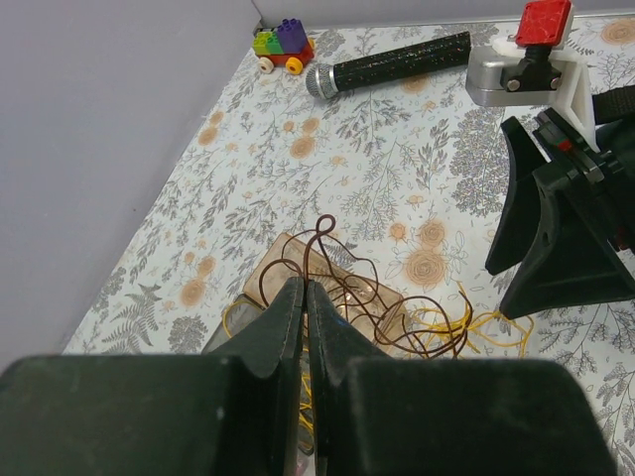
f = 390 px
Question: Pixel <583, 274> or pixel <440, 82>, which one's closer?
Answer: pixel <583, 274>

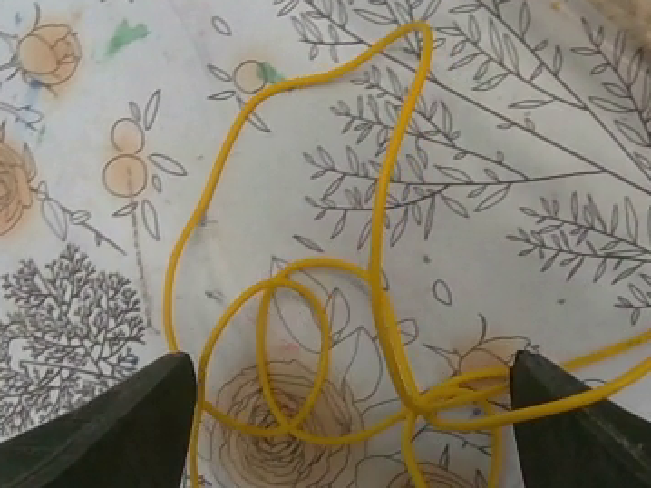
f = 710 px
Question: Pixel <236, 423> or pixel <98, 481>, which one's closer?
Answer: pixel <98, 481>

